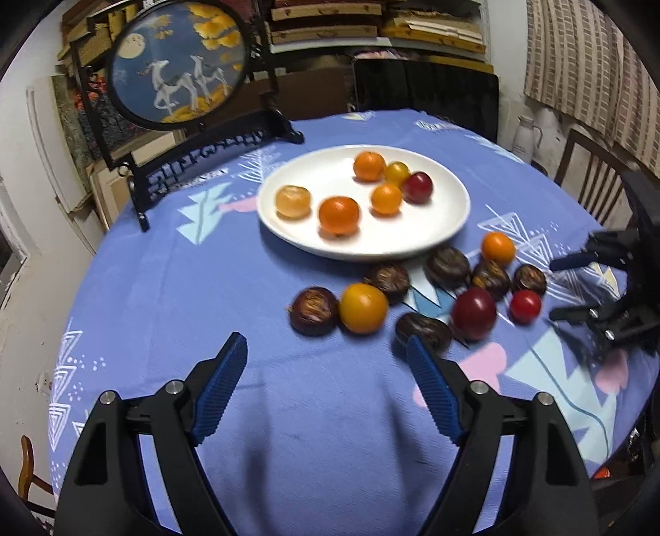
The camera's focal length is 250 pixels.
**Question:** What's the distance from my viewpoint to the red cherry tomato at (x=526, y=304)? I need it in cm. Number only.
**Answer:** 16.6

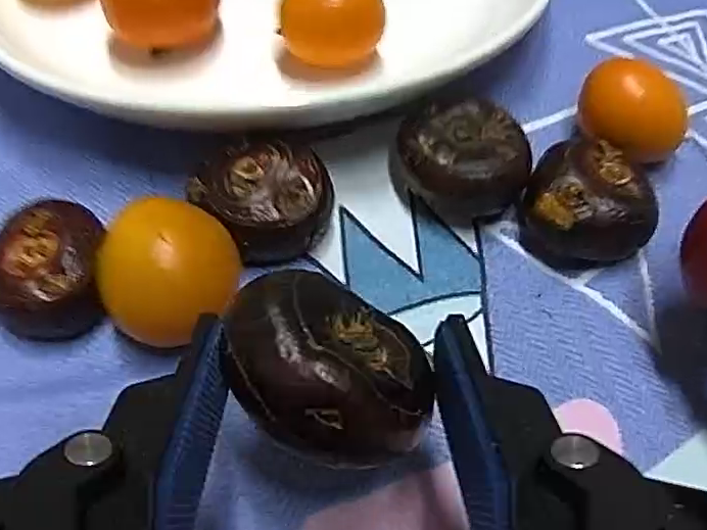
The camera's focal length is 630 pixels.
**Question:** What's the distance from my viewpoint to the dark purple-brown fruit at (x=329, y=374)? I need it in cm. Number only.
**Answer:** 10.2

